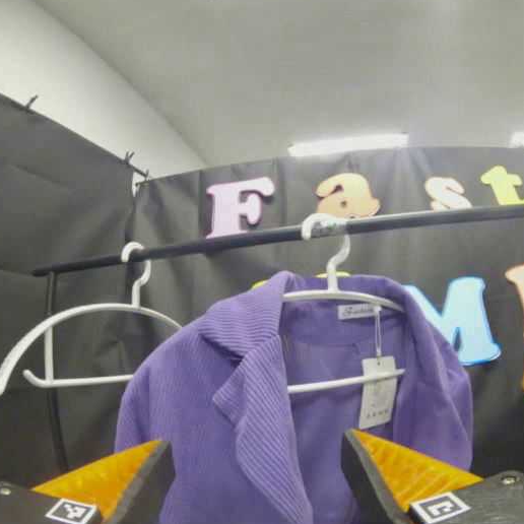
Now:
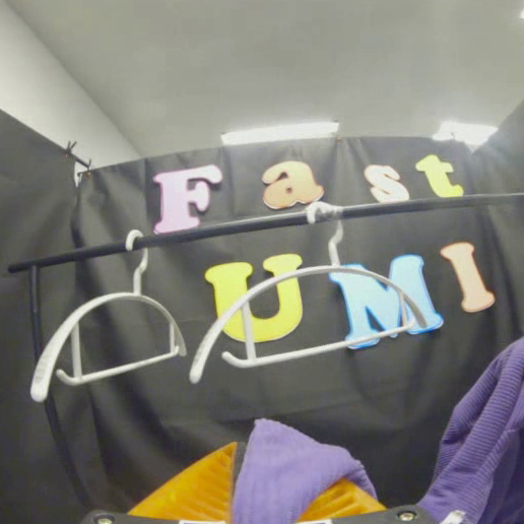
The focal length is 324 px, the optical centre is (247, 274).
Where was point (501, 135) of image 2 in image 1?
out of view
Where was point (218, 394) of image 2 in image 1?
hidden
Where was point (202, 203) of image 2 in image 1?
[253, 216]
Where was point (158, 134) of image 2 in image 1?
[224, 146]
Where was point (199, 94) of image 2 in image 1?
[264, 106]
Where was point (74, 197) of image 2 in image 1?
[130, 206]
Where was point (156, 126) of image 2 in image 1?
[221, 138]
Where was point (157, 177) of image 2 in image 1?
[211, 188]
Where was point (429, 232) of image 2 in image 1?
[493, 252]
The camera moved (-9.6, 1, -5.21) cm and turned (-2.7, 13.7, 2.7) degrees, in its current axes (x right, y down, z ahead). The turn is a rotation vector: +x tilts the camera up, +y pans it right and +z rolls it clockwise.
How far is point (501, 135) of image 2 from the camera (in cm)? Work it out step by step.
In image 1: out of view, so can't triangulate
Depth ≈ 108.7 cm
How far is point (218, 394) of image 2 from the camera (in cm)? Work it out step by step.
In image 1: hidden, so can't triangulate
Depth ≈ 90.1 cm
